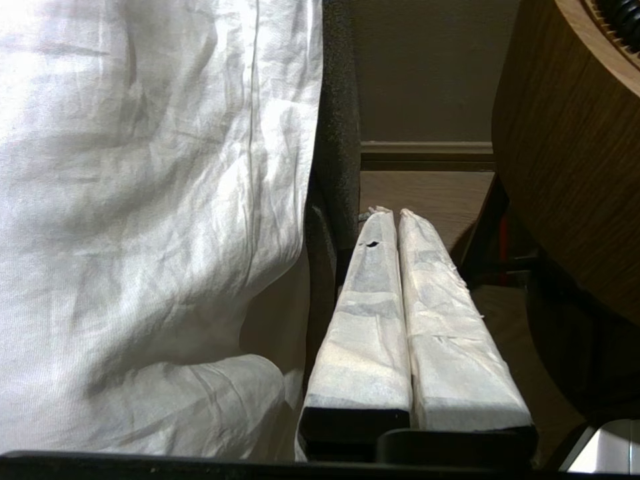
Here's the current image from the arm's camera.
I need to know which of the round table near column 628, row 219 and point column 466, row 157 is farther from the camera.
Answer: point column 466, row 157
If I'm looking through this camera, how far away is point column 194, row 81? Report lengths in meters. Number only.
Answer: 0.215
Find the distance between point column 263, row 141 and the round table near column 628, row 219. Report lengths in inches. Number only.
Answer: 8.8
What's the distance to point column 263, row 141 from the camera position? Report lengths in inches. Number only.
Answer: 9.4
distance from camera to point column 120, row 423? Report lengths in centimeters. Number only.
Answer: 16.0
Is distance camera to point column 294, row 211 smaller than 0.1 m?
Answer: no
